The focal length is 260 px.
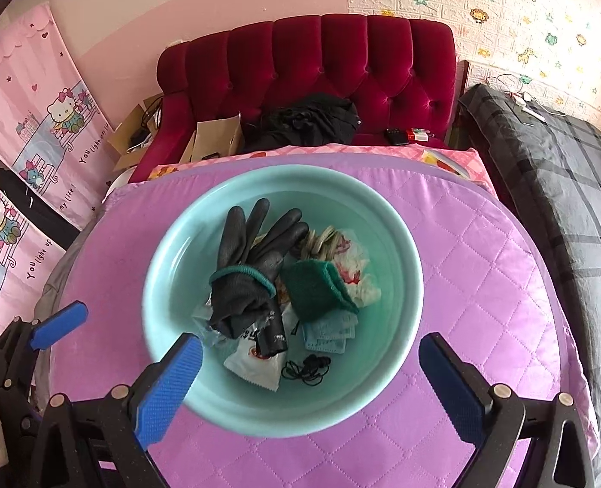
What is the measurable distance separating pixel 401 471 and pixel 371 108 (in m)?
1.08

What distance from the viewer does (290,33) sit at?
0.76 metres

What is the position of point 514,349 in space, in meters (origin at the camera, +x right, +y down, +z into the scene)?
(0.250, 0.120, 0.214)

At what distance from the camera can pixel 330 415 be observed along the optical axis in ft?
0.52

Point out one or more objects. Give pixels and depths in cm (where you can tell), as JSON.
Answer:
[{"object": "grey plaid cover", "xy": [575, 201]}, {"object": "green sponge cloth", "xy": [313, 296], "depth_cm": 25.3}, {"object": "teal basin", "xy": [403, 261], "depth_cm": 21.5}, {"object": "purple quilted table cover", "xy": [481, 287], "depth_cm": 26.3}, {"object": "teal cuff", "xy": [243, 269], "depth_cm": 21.7}, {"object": "red tufted sofa", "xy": [317, 59], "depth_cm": 81.6}]

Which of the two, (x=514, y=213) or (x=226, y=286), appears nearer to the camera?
(x=226, y=286)

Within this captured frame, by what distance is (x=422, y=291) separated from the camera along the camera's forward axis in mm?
191

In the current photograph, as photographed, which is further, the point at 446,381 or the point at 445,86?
the point at 445,86

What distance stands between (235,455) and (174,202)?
393 mm

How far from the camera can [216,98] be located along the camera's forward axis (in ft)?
3.06

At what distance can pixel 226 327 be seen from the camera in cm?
21.8

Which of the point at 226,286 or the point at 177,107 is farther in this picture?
the point at 177,107

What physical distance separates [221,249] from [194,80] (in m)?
1.01

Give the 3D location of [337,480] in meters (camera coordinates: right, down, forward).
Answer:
(0.035, 0.244, 0.190)

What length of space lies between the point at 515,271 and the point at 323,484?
1.138ft

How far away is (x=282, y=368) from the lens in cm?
24.1

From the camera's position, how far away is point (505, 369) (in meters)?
0.21

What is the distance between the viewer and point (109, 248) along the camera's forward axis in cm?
38.9
